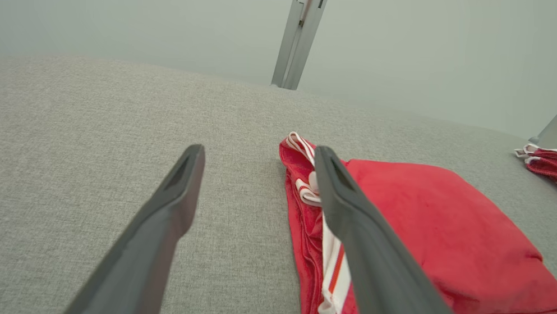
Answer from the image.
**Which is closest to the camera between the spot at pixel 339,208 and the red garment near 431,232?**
the spot at pixel 339,208

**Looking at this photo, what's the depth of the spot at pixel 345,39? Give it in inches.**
~28.6 inches

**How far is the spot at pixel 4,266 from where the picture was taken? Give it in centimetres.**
~15.2 centimetres

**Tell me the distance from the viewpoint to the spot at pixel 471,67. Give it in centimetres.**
~82.7 centimetres

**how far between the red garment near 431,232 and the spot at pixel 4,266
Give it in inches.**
~11.8 inches

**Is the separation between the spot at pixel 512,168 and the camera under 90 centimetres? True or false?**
true

